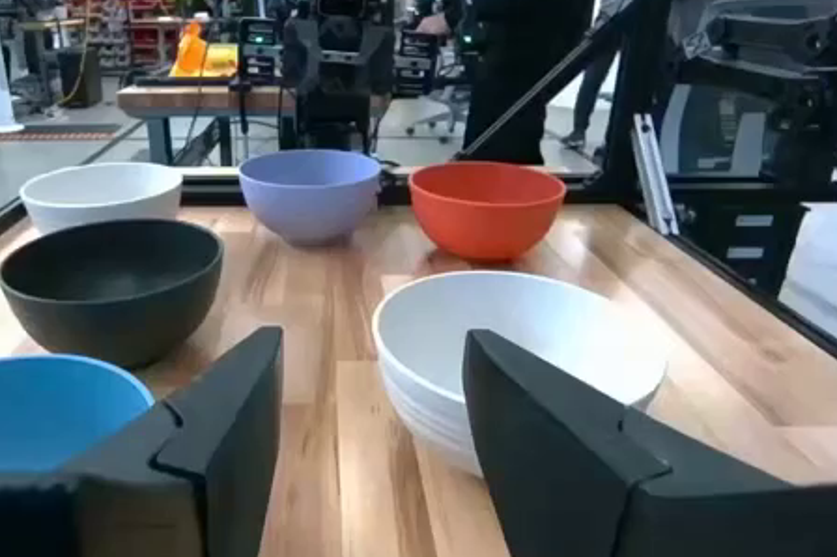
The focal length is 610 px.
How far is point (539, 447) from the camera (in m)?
0.078
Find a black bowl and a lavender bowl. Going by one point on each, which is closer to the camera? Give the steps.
Black bowl: pixel (111, 283), depth ≈ 46.8 cm
Lavender bowl: pixel (311, 189), depth ≈ 55.9 cm
Compare the depths: 46.8 < 55.9
Answer: black bowl
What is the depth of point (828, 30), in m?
0.680
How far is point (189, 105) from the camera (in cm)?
161.4
